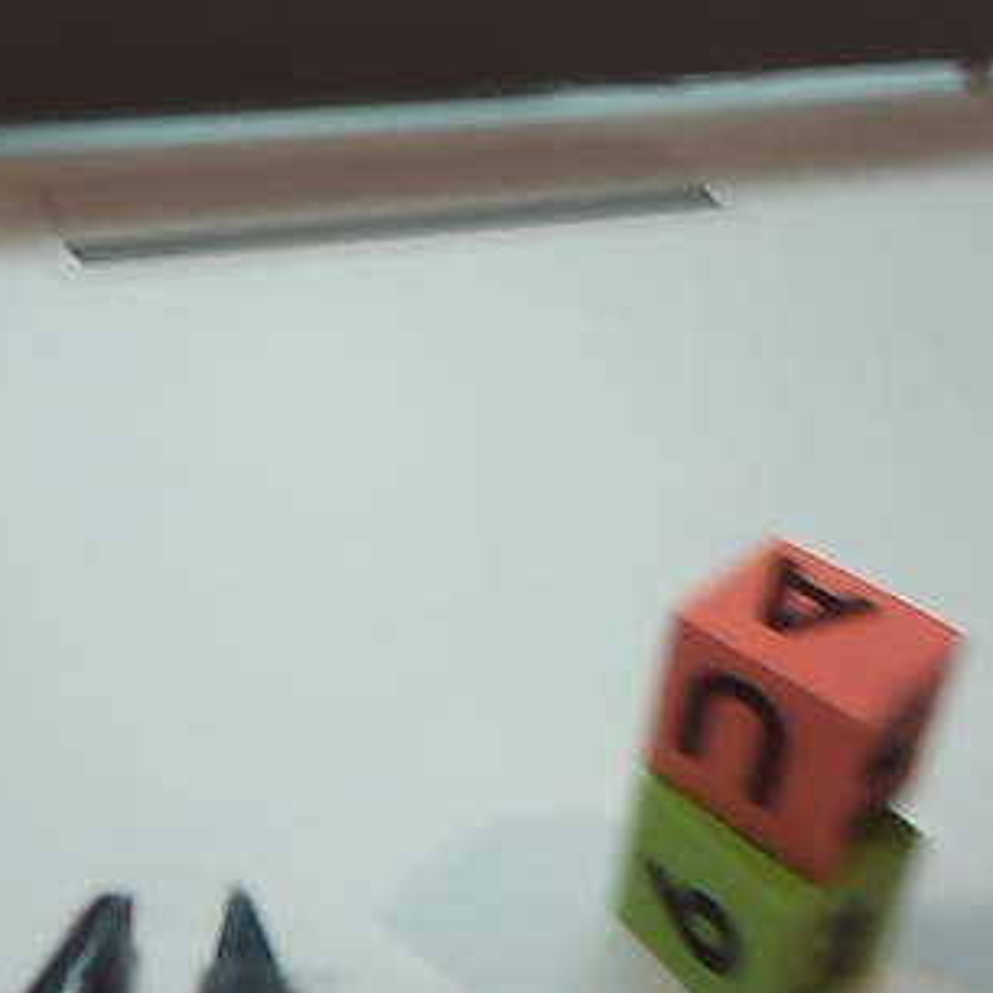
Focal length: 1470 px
Operator: Width of the orange letter block @ (802, 685) greater than 0.1 m?
[1] No
[2] Yes
Robot: [1]
Operator: What's the distance between the green letter block @ (753, 936) and the orange letter block @ (802, 685)?
[1] 0.14 m
[2] 0.07 m
Robot: [2]
Operator: Please tell me the depth of the orange letter block @ (802, 685) as seen from the camera.
[1] 0.60 m
[2] 1.06 m
[3] 0.34 m
Robot: [3]
Operator: How far from the camera would you say the green letter block @ (753, 936) is?
[1] 0.19 m
[2] 0.36 m
Robot: [2]
